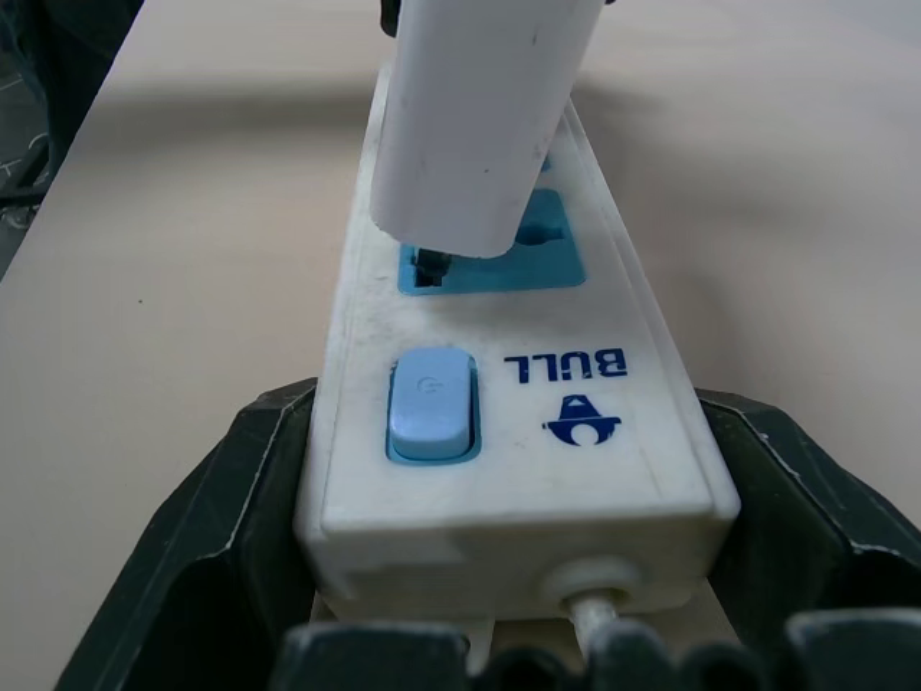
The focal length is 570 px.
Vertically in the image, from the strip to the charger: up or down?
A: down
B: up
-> B
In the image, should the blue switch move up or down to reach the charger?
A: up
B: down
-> A
